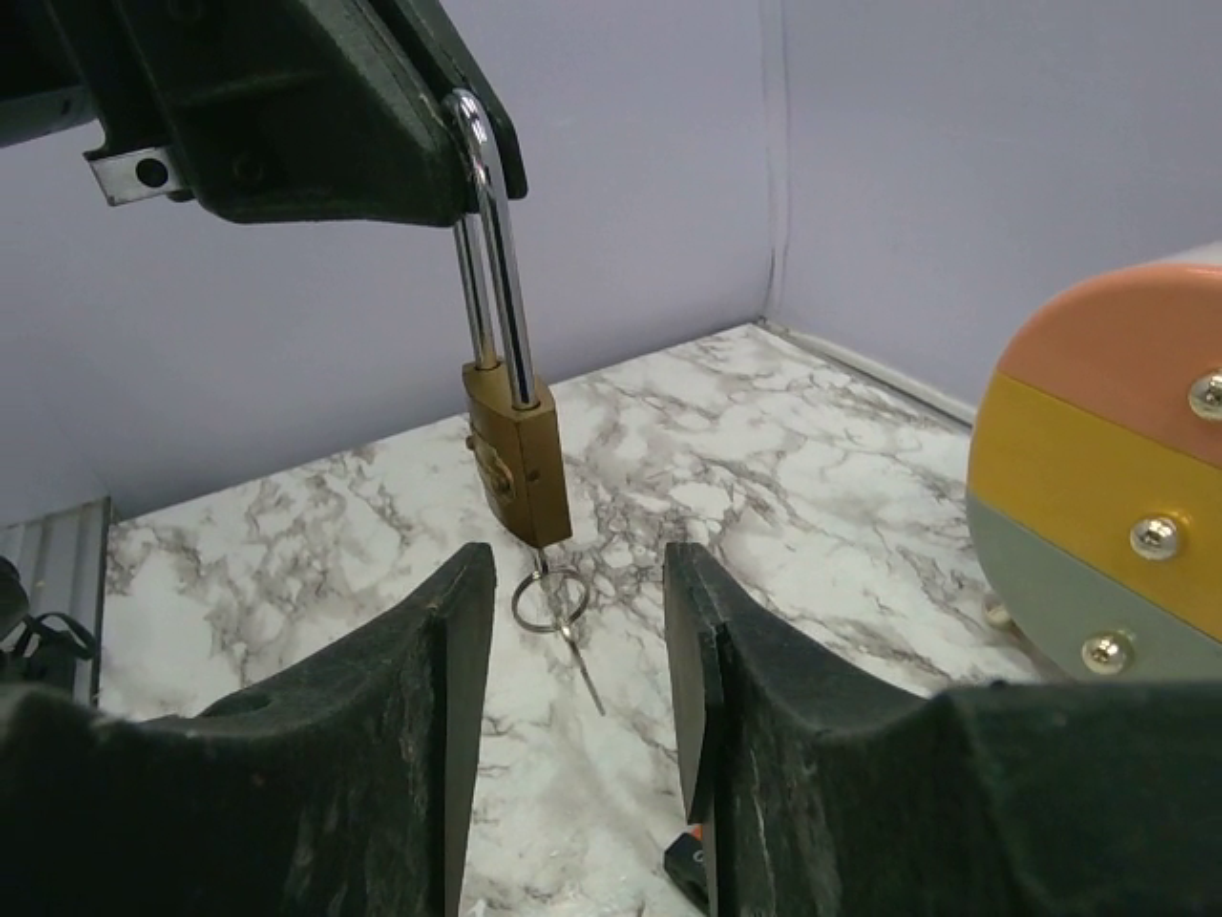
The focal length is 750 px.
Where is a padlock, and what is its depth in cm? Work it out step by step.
Position in the image: (510, 405)
Edge pixels: (471, 95), (527, 544)
Size in the image = √((527 - 471)² + (544 - 95)²) = 452 px
Actual size ≈ 7.5 cm
Distance = focal length × actual size / size in the image = 750 × 7.5 / 452 = 12.4 cm
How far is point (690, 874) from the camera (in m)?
0.353
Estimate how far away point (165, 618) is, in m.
0.555
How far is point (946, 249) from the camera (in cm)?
68.1
